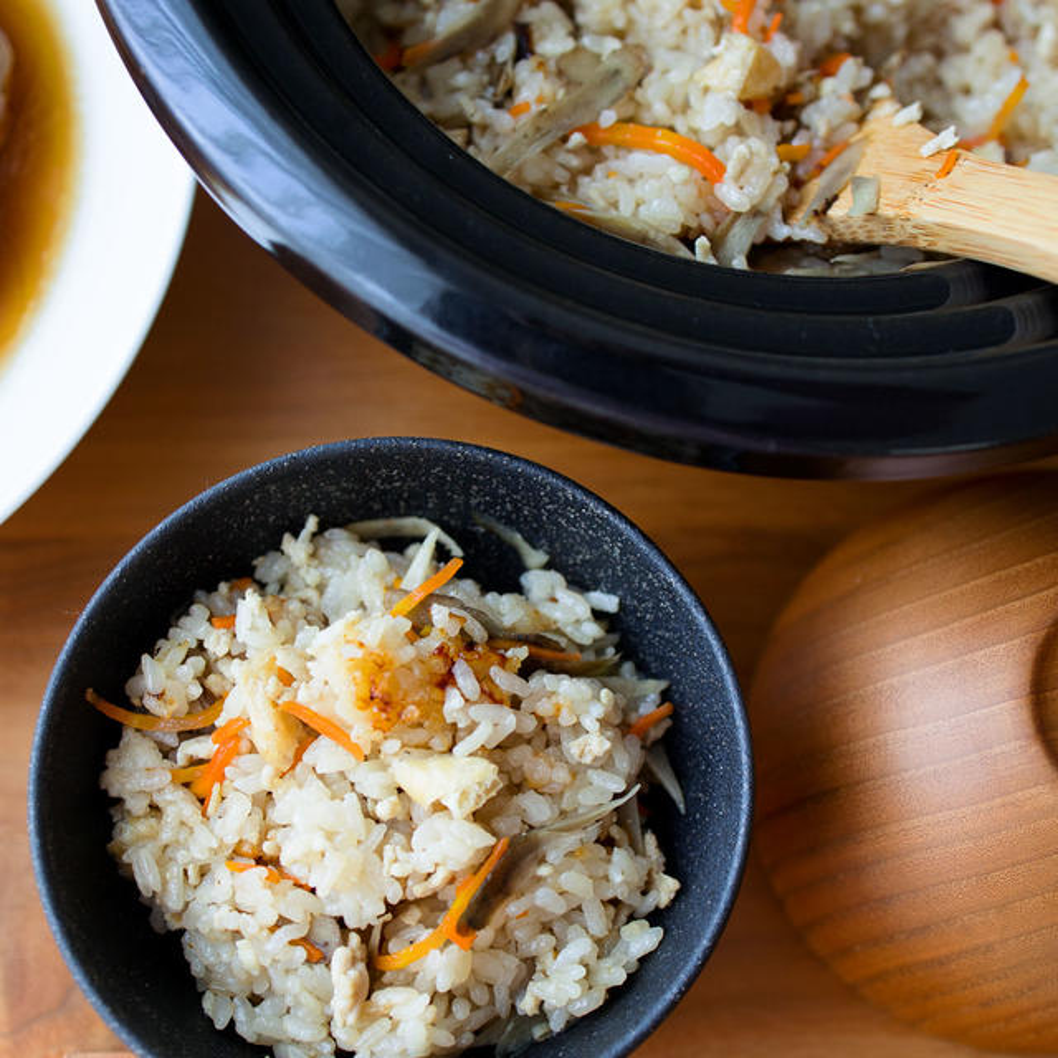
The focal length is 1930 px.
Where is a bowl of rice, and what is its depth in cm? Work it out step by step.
Position in the image: (392, 766)
Edges: (30, 795), (744, 741)
Size in the image = √((744 − 30)² + (795 − 741)²) = 716 px
True size ≈ 12.3 cm
Depth = focal length × true size / size in the image = 1930 × 12.3 / 716 = 33.2 cm
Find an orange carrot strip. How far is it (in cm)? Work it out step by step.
Position in the image: (657, 144)
Edges: (582, 126), (723, 164)
Size in the image = √((723 − 582)² + (164 − 126)²) = 146 px
True size ≈ 2.7 cm
Depth = focal length × true size / size in the image = 1930 × 2.7 / 146 = 35.7 cm
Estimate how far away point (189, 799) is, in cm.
33.3
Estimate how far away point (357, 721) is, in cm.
31.9
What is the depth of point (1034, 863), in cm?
32.6
